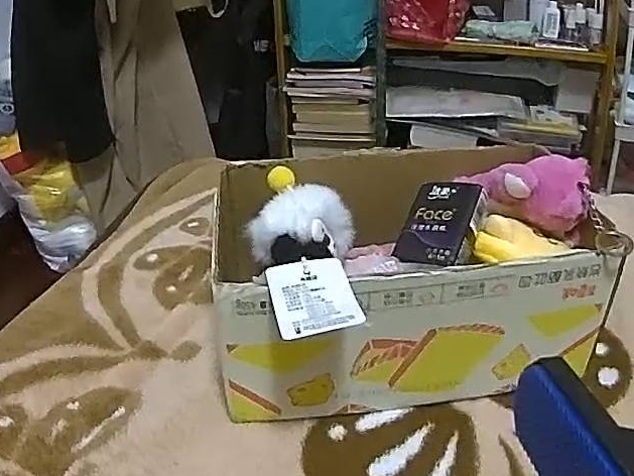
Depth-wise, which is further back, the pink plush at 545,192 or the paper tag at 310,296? the pink plush
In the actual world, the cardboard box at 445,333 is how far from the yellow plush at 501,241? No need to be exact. 3 in
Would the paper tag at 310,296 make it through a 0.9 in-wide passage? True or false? false
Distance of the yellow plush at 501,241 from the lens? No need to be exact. 14 in
